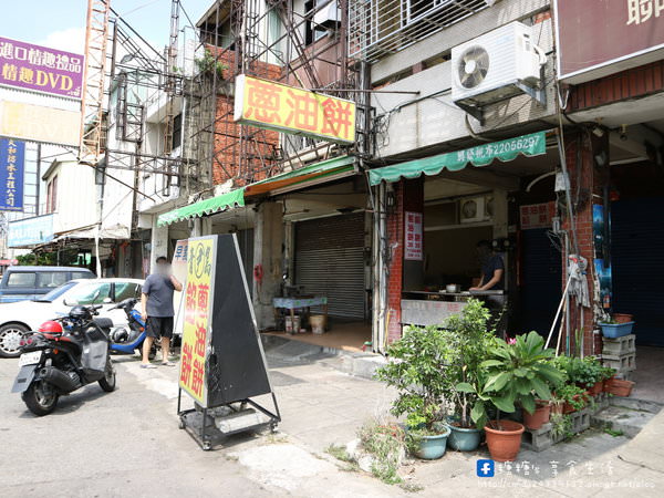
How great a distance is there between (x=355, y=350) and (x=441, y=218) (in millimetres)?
4368

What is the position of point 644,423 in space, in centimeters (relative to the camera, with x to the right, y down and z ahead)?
(318, 177, 475)

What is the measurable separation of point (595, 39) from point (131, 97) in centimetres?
1952

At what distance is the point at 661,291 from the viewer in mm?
7758

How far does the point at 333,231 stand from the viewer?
14430 millimetres

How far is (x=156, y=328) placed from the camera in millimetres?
8234

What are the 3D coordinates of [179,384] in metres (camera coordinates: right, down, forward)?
(-1.73, 1.54, 5.30)

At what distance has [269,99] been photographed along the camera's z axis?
22.9 ft

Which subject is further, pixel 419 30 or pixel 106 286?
pixel 106 286

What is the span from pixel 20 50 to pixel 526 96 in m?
14.1

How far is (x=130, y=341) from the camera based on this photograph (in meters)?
8.77

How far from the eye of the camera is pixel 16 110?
13.2 m

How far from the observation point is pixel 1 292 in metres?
11.5

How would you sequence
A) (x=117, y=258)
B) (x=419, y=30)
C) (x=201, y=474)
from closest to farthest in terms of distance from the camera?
(x=201, y=474) → (x=419, y=30) → (x=117, y=258)

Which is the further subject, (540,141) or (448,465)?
(540,141)

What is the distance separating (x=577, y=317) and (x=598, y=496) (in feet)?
8.55

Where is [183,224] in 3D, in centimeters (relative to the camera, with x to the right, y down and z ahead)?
(-575, -96, 1803)

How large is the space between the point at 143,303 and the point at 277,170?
6.06 m

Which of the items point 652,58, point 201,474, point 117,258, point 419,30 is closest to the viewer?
point 201,474

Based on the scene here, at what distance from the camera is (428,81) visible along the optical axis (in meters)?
7.34

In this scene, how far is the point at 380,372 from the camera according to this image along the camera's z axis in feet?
14.9

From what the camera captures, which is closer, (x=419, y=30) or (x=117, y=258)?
(x=419, y=30)

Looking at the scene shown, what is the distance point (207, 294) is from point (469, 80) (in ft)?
13.7
